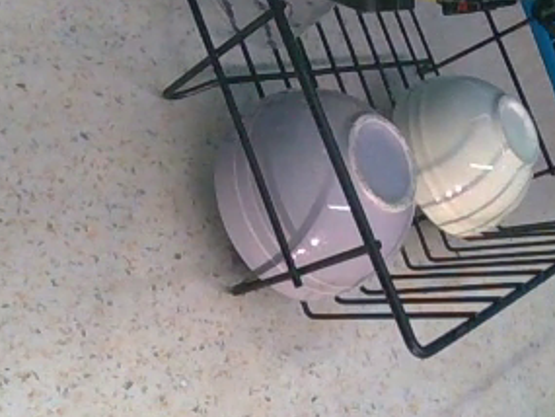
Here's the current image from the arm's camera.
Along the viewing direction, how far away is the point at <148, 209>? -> Roughly 383 millimetres from the viewpoint.
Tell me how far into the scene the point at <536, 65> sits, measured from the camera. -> Its depth is about 781 millimetres.
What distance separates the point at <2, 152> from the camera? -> The point at <2, 152> sits about 340 millimetres away.
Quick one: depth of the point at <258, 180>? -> I'd estimate 354 millimetres.
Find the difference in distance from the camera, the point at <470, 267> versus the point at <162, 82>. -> The point at <470, 267> is 97 millimetres farther back.
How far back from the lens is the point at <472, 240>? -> Depth: 573 millimetres.
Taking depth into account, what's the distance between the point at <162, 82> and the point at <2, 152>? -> They're about 105 millimetres apart.
